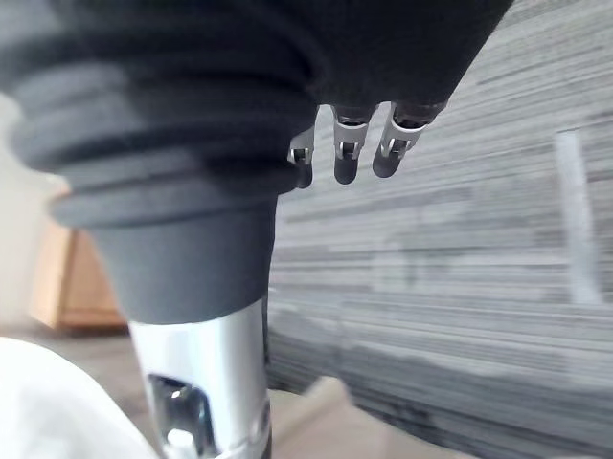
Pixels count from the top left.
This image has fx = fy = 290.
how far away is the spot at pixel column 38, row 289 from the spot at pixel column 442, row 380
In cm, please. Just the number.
114.0
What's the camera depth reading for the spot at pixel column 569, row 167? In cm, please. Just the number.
50.3
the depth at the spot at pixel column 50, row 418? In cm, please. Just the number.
27.4
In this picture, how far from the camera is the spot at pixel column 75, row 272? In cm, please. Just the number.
86.4
